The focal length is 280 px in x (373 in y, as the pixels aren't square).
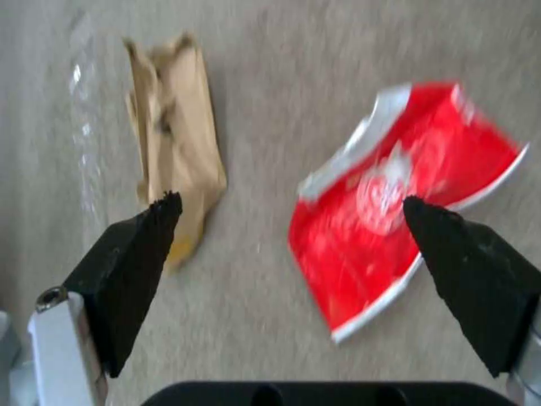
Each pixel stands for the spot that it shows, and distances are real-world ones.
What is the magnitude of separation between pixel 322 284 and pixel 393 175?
0.283 ft

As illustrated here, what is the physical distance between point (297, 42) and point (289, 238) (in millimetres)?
176

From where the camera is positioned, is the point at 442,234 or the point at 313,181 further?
the point at 313,181

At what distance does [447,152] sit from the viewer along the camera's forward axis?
0.20m

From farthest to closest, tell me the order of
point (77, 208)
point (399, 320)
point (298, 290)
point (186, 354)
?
1. point (77, 208)
2. point (186, 354)
3. point (298, 290)
4. point (399, 320)

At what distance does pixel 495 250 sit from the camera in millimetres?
82

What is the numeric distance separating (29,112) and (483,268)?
0.67 metres

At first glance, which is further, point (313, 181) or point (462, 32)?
point (462, 32)

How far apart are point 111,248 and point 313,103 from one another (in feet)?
0.81

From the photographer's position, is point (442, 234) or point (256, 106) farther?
point (256, 106)

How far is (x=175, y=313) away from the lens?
31.7cm

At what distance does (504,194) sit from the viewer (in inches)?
8.56

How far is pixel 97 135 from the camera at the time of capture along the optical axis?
0.42 meters

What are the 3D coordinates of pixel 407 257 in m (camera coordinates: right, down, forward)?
(0.104, 0.031, 0.208)

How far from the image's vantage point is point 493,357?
7.9 centimetres

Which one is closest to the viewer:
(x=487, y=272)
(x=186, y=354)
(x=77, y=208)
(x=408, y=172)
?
(x=487, y=272)

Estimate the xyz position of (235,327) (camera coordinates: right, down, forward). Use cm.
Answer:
(-3.7, 9.7, 28.7)

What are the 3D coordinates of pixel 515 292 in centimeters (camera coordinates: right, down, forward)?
(6.4, 1.7, 7.1)

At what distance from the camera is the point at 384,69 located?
268mm

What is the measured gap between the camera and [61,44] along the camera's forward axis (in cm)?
49.3

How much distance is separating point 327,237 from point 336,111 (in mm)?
110

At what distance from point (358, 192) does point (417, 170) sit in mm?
45

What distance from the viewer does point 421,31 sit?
26.0 cm
